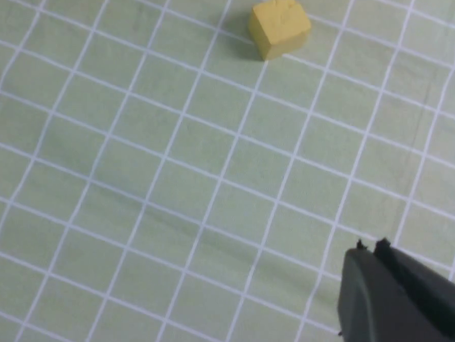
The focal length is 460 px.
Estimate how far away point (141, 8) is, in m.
0.396
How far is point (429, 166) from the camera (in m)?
0.375
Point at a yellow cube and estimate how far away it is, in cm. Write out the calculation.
Position in the image: (279, 27)
Edges: (251, 37), (306, 14)
Apparent size = sqrt((306 - 251)^2 + (37 - 14)^2) = 60 px
True size: about 4.6 cm
Depth = focal length * true size / apparent size = 460 * 4.6 / 60 = 35.3 cm
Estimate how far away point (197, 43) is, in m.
0.392
